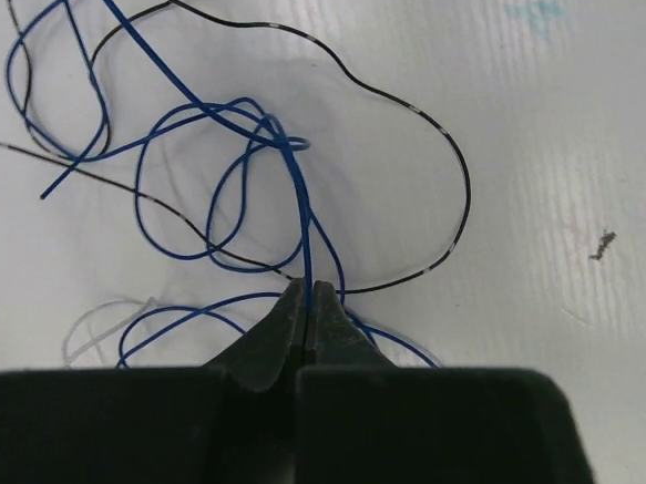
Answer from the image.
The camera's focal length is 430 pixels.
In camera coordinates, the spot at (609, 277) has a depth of 15.5 centimeters.
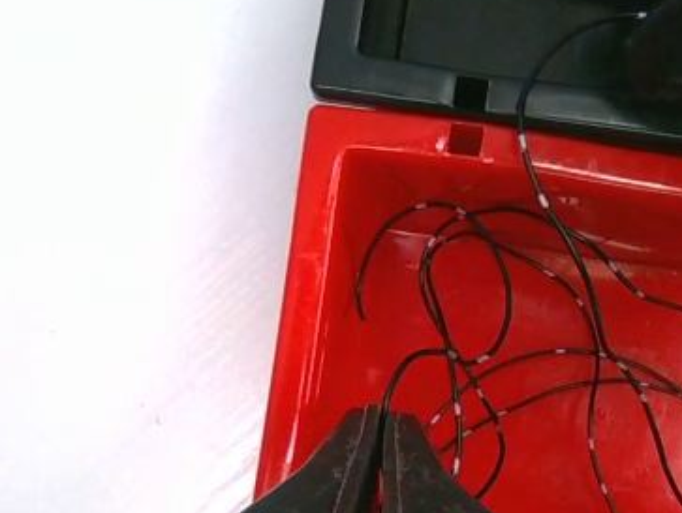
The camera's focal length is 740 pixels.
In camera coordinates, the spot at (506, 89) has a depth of 15.5 centimeters.
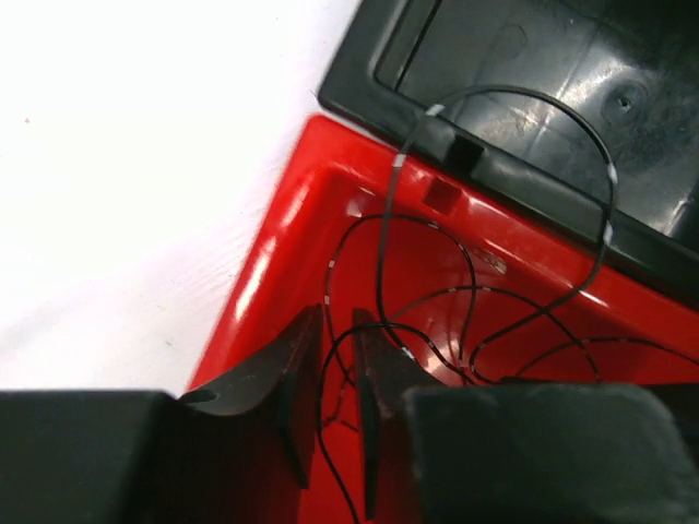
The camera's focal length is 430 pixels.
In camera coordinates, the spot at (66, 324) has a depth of 18.9 centimeters.
